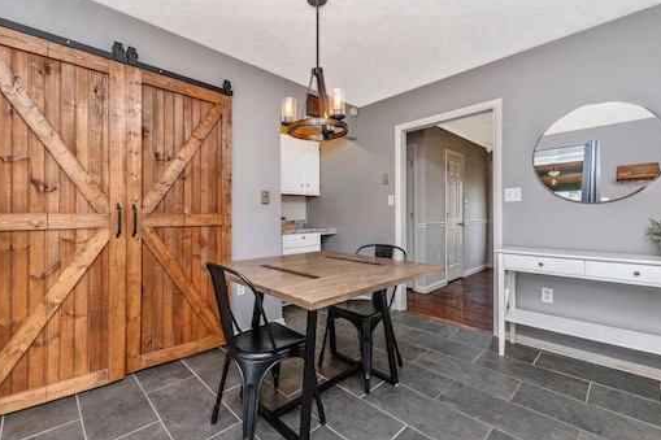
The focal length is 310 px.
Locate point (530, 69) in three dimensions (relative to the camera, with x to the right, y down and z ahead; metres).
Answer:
(1.71, -1.31, 2.69)

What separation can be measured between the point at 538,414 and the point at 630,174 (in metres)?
1.79

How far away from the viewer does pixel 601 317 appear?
2465 millimetres

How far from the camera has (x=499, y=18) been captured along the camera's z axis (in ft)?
7.53

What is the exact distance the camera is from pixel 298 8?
2.12m

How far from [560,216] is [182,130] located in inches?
124

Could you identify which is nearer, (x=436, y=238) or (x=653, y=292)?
(x=653, y=292)

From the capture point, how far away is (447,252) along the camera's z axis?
4.94 metres

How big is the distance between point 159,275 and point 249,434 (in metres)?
1.40

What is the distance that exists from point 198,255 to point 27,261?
1044 millimetres

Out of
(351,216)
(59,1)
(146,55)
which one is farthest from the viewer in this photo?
(351,216)

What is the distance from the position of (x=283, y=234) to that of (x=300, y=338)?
2.07 m

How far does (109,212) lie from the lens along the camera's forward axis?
2050 millimetres

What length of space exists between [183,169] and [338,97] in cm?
138

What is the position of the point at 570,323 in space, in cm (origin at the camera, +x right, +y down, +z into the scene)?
(181, 78, 246)

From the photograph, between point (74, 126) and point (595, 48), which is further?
point (595, 48)

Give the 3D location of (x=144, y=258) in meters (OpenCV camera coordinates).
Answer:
(-1.40, 0.29, 2.23)

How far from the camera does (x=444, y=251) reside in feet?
16.0

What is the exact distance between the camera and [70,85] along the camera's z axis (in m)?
1.88

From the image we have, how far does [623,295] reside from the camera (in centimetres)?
238

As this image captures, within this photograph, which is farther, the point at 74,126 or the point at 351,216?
the point at 351,216

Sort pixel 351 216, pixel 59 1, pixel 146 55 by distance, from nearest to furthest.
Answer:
pixel 59 1
pixel 146 55
pixel 351 216

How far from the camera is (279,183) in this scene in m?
3.18
